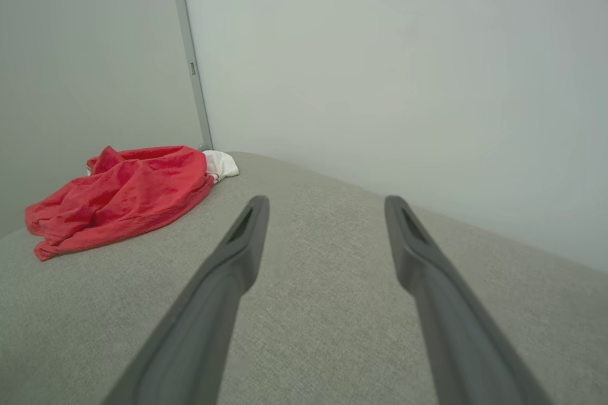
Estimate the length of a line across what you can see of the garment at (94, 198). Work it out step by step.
Physical span ≈ 27.2 cm
Endpoints: (25, 219), (205, 166)
Span in pixels = √((205 - 25)² + (219 - 166)²) = 188 px
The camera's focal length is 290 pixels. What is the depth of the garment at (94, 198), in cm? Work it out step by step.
Depth = focal length · physical span / span in pixels = 290 · 27.2 / 188 = 42.0 cm
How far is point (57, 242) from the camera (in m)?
0.357
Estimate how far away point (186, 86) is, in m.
0.935
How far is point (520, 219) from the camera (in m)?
0.516
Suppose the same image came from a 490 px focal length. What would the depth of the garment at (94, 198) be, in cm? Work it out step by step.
Depth = focal length · physical span / span in pixels = 490 · 27.2 / 188 = 70.9 cm
